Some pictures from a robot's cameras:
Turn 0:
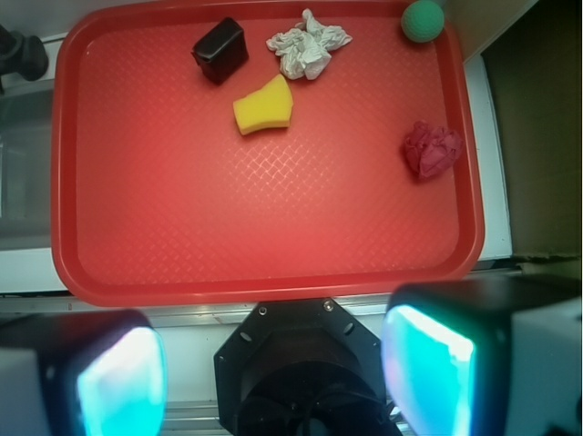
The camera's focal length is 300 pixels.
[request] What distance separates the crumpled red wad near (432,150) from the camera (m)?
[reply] 0.256 metres.
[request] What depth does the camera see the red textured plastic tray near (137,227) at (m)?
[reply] 0.283 metres.
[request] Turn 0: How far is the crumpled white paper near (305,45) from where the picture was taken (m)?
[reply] 0.262 metres.
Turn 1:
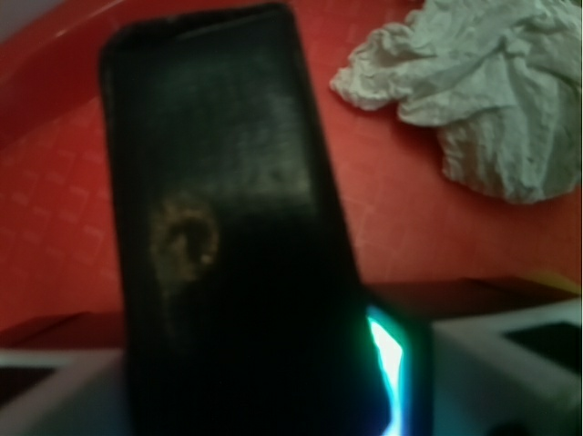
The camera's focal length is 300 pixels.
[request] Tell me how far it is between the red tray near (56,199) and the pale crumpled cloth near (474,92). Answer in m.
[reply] 0.098 metres.
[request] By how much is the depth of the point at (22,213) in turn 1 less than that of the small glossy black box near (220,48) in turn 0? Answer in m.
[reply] 0.182 metres.
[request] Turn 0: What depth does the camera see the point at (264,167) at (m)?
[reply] 0.290 metres.
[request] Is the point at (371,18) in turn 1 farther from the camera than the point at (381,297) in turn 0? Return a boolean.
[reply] False
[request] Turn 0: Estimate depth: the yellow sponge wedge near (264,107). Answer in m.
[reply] 0.264 metres.
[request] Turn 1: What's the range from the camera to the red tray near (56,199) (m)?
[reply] 0.074 metres.
